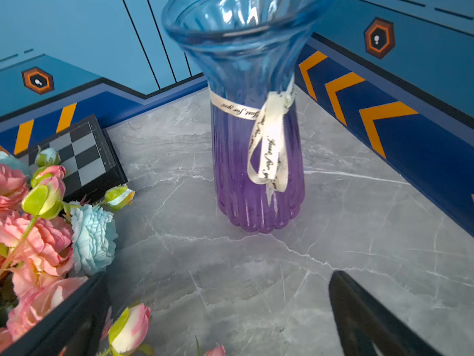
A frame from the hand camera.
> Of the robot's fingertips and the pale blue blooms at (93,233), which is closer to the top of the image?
The pale blue blooms at (93,233)
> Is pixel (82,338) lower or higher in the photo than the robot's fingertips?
Lower
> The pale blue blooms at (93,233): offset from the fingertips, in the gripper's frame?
Left by 12.5 centimeters; down by 7.6 centimeters; forward by 10.3 centimeters
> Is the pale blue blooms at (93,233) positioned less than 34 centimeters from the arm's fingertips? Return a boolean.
True
